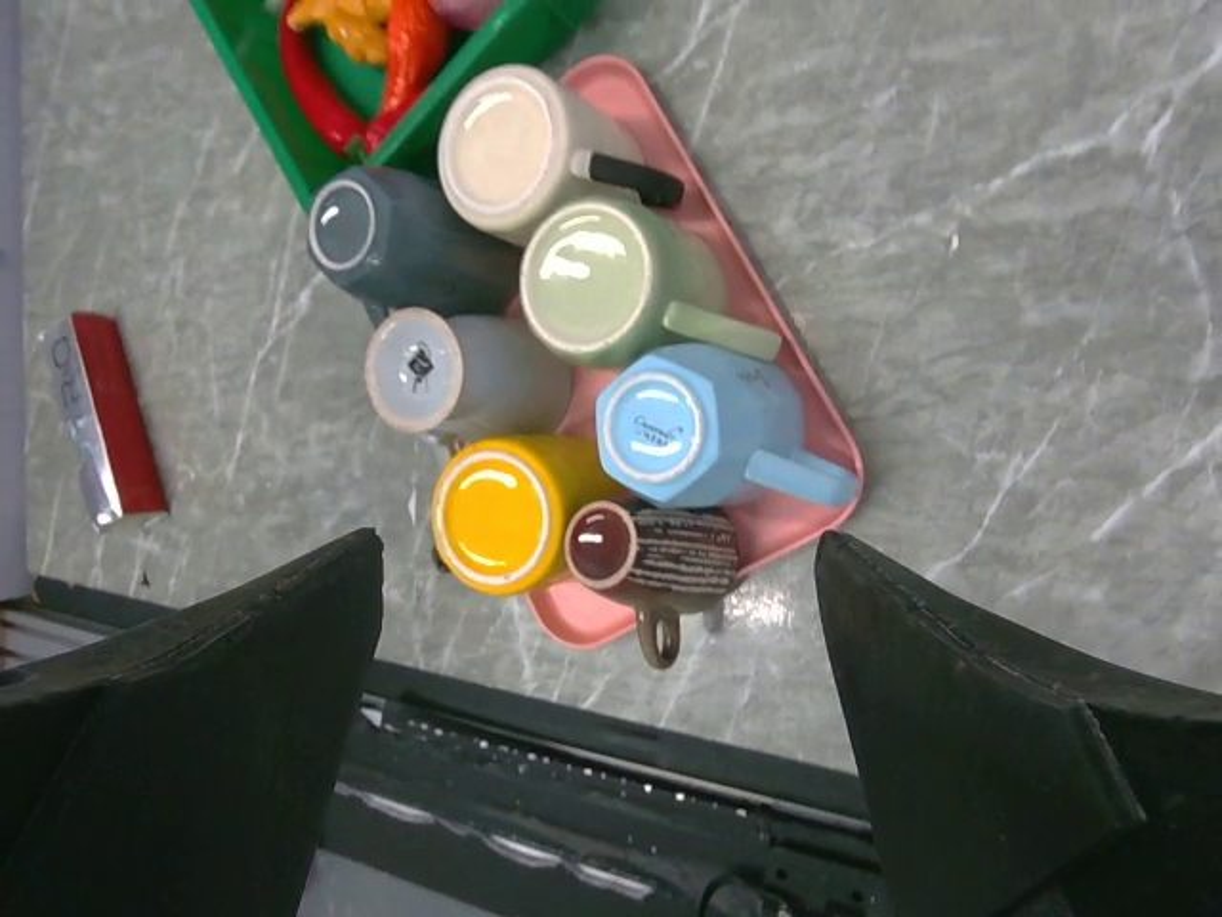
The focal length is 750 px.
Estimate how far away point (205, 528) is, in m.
0.628
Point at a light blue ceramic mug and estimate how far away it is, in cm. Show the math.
Location: (701, 428)
Endpoints: (726, 351), (728, 502)
Span in pixels = √((728 − 726)² + (502 − 351)²) = 151 px
True span ≈ 6.8 cm
Depth = focal length × true span ÷ span in pixels = 750 × 6.8 ÷ 151 = 33.8 cm
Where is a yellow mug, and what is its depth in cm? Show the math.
Location: (510, 491)
Endpoints: (462, 579), (564, 436)
Span in pixels = √((564 − 462)² + (579 − 436)²) = 176 px
True span ≈ 9.3 cm
Depth = focal length × true span ÷ span in pixels = 750 × 9.3 ÷ 176 = 39.6 cm
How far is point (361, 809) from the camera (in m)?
0.554
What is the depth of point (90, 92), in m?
0.675
